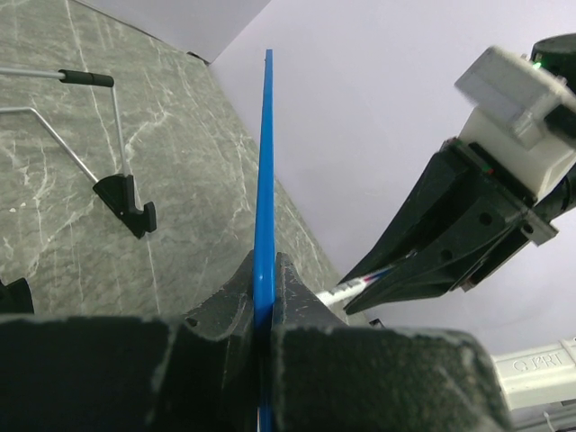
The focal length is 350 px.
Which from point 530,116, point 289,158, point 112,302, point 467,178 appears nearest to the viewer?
point 530,116

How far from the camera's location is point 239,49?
813 mm

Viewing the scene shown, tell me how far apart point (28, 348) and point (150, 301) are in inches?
13.25

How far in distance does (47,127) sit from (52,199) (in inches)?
3.54

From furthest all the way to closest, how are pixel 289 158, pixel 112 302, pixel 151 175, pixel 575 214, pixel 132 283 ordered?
pixel 289 158, pixel 575 214, pixel 151 175, pixel 132 283, pixel 112 302

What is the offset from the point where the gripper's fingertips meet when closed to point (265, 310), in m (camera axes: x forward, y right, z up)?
(-0.059, 0.000, -0.006)

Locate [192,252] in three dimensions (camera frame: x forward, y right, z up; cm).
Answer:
(43.0, -11.5, -4.2)

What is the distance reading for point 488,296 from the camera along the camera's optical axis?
26.72 inches

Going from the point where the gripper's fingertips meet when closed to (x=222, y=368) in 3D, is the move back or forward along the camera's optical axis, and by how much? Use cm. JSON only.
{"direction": "back", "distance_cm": 9.9}

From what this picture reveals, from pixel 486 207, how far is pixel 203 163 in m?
0.45

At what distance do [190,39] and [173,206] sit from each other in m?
0.49

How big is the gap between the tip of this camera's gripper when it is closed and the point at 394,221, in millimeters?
116

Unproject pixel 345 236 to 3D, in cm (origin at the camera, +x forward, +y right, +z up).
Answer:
(76.8, 12.7, -3.9)

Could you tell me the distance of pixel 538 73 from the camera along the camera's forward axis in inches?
5.96

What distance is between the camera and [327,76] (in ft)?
2.43

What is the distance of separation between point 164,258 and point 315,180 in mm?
455

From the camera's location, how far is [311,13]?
73.7cm

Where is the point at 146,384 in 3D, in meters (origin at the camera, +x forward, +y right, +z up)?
(0.032, -0.013, -0.015)

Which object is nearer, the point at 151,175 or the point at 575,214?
the point at 151,175

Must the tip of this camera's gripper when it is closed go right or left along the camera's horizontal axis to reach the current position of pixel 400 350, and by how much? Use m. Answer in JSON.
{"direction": "right", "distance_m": 0.017}

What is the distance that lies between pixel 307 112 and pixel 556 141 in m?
0.64

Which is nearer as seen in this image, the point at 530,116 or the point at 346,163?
the point at 530,116

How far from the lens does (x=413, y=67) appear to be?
26.47 inches

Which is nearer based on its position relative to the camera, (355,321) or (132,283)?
(132,283)

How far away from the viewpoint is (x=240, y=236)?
533mm

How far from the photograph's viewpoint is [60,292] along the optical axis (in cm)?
28.2

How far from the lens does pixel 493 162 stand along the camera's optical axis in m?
0.20
